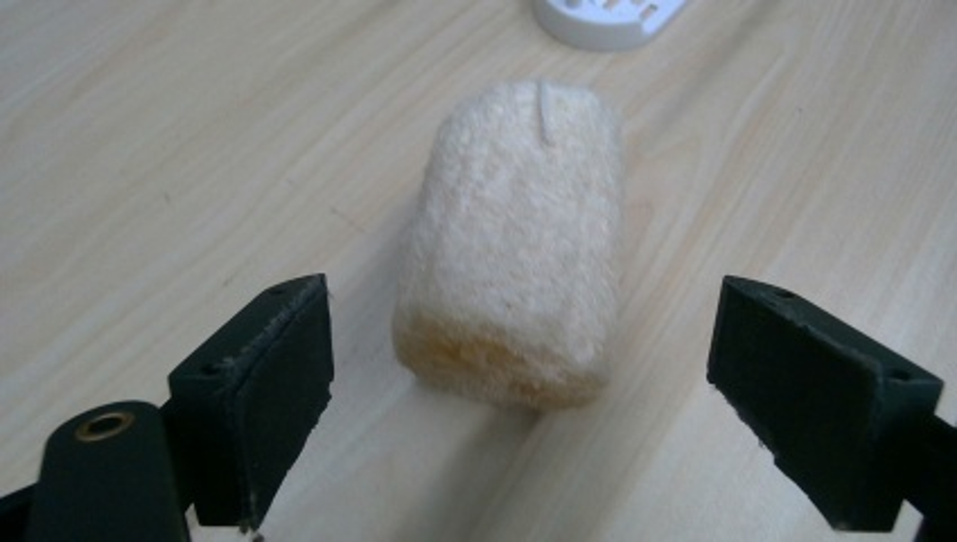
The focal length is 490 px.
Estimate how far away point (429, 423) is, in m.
0.161
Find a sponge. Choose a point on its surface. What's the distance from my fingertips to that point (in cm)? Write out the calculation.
Where the fingertips would meet: pixel (520, 303), depth ≈ 11.4 cm
Sponge: pixel (513, 281), depth ≈ 11.4 cm
Ahead = object depth - fingertip depth = 11.4 - 11.4 = 0.0 cm
Right of the fingertips ≈ -0.2 cm
Down from the fingertips ≈ -0.5 cm
Total distance = sqrt(ahead^2 + right^2 + down^2) = sqrt(0.0^2 + (-0.2)^2 + (-0.5)^2) = 0.5 cm
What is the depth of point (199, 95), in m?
0.233
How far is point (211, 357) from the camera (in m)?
0.066
